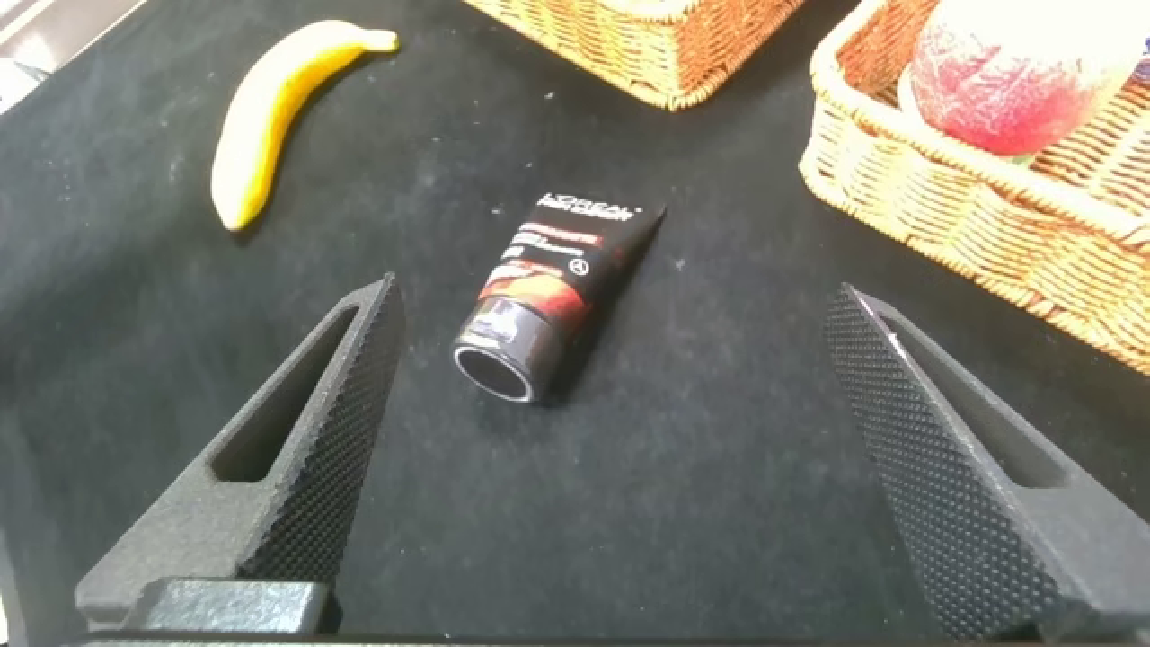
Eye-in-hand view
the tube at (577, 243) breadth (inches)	2.0
